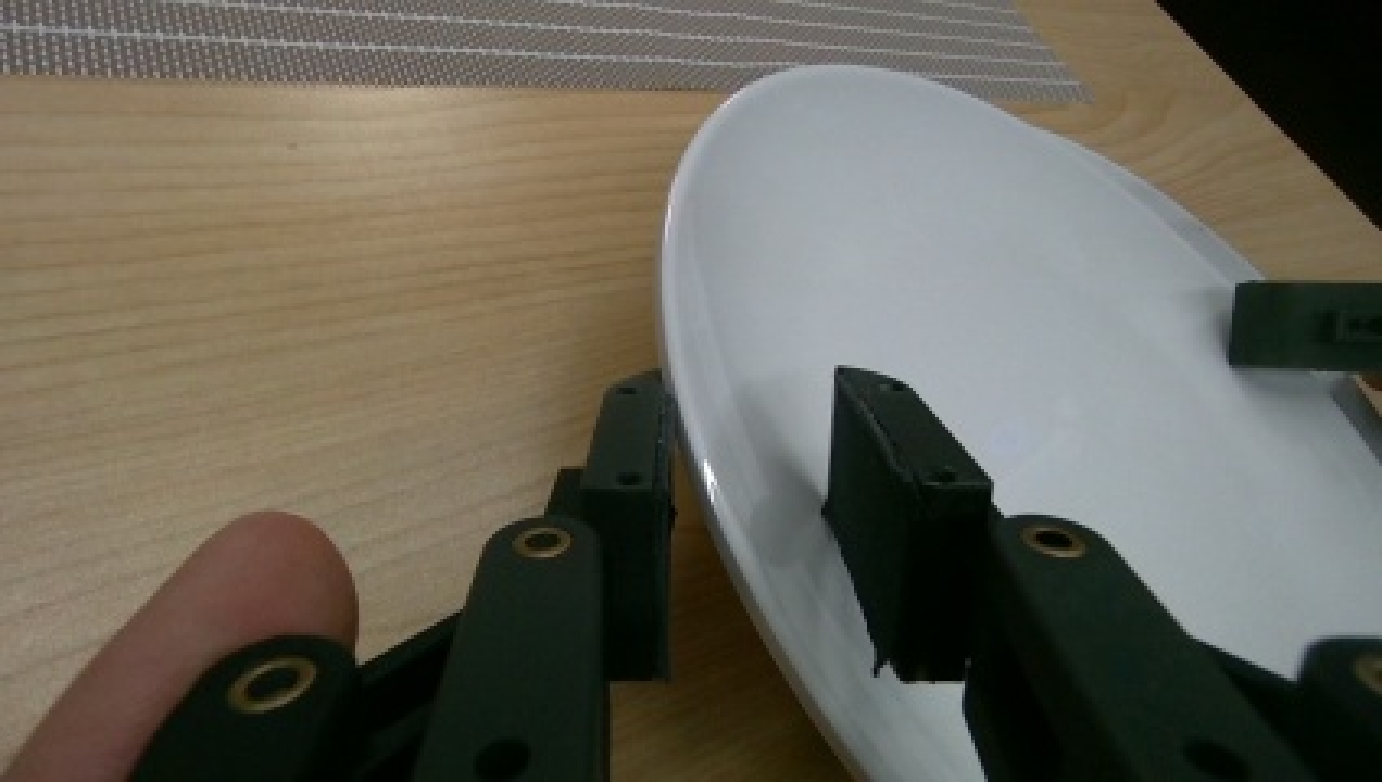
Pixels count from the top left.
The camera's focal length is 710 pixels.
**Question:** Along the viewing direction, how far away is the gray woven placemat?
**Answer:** 31.9 cm

